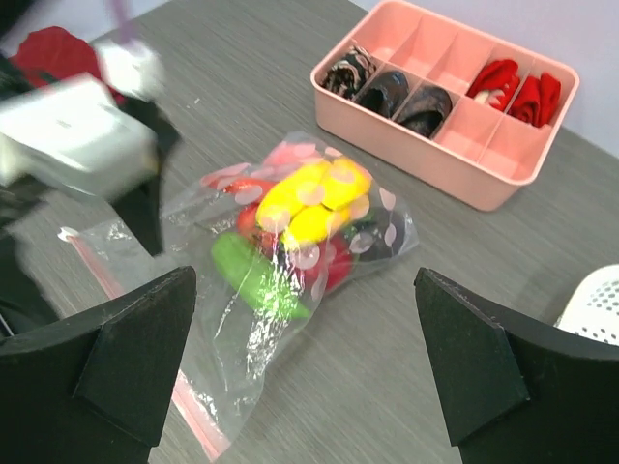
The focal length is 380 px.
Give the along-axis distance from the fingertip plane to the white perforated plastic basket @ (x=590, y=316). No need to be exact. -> 12 cm
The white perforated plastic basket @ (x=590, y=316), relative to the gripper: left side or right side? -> right
